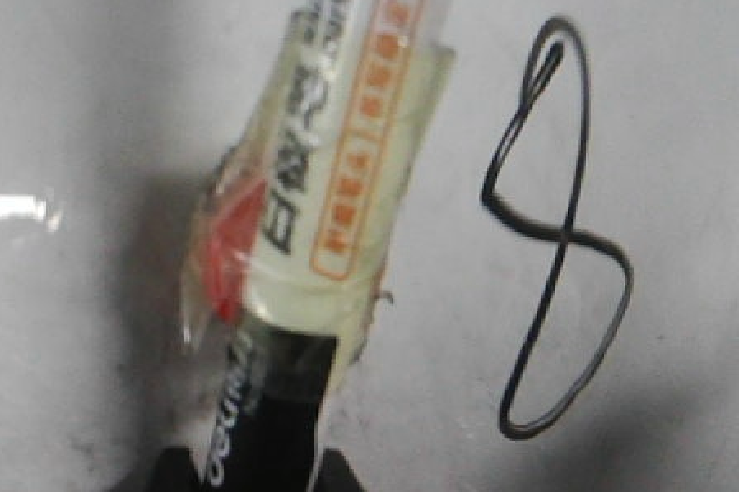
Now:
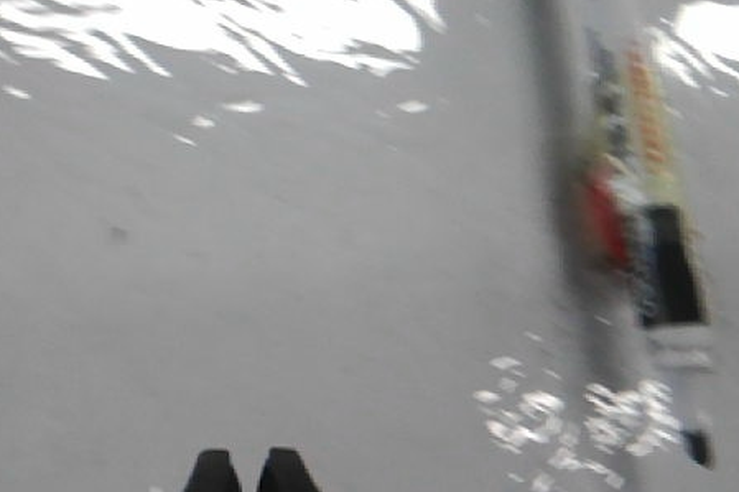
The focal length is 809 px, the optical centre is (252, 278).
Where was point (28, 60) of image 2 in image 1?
out of view
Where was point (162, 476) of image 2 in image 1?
out of view
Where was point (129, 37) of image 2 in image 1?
out of view
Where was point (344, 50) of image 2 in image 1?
out of view
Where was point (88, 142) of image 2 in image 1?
out of view
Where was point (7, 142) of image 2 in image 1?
out of view
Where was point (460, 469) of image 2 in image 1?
out of view
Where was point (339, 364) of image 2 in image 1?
out of view
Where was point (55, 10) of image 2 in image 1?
out of view
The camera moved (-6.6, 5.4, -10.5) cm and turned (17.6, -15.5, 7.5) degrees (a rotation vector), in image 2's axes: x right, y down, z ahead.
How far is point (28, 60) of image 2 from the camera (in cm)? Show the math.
In image 1: out of view, so can't triangulate
Estimated depth ≈ 17.9 cm
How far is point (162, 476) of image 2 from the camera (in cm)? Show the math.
In image 1: out of view, so can't triangulate
Estimated depth ≈ 17.5 cm
